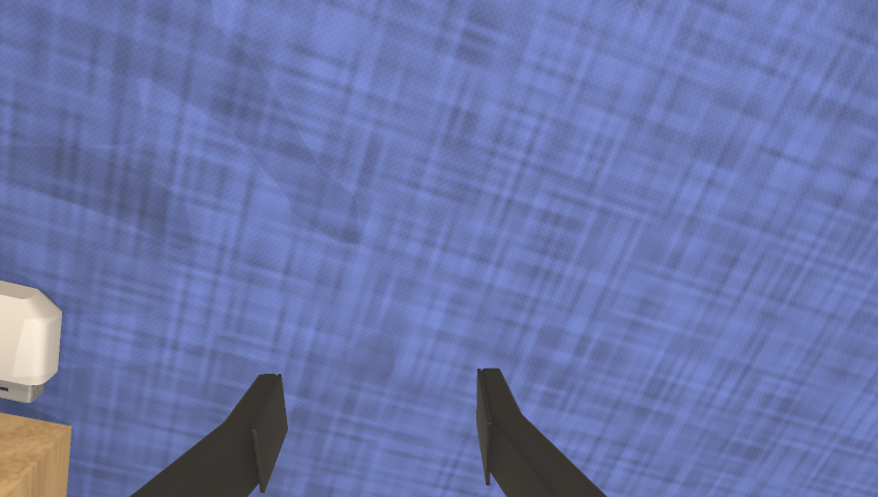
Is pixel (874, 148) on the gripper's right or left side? Right.
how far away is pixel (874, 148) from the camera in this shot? About 0.151 m.
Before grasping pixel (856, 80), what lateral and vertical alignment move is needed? Right: 0.129 m, then up: 0.065 m.
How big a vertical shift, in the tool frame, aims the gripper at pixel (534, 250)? Up: 0.017 m.
